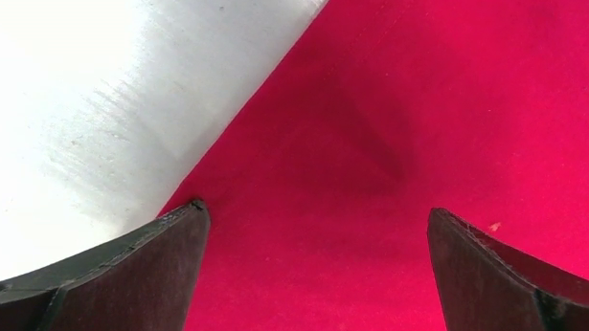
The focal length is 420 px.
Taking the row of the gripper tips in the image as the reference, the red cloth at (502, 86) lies above it.
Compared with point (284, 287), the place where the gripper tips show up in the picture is higher.
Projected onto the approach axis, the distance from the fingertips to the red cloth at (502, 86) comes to 34 millimetres.
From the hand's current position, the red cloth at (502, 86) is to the right.
